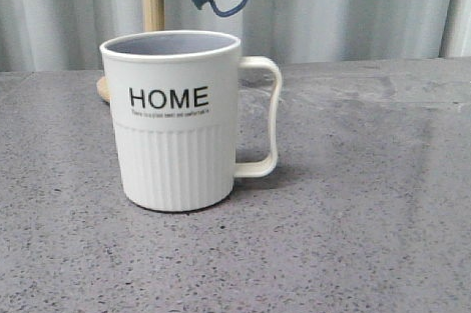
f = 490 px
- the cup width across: 10.5 cm
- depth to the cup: 27.5 cm
